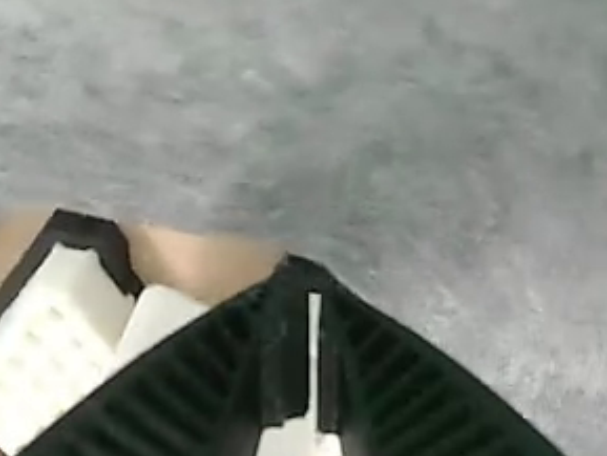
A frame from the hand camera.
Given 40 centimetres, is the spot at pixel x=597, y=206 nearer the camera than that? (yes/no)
Yes
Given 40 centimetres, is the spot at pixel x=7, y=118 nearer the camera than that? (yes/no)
Yes
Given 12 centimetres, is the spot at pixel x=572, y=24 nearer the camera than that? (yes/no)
No
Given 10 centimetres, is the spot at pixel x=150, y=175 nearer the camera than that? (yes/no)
No
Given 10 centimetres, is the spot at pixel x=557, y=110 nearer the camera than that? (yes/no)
No
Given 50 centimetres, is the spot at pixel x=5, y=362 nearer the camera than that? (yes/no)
Yes
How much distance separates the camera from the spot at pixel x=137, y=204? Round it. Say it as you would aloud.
Twenty-one centimetres
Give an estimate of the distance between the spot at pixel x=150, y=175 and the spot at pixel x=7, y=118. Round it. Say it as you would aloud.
Three centimetres
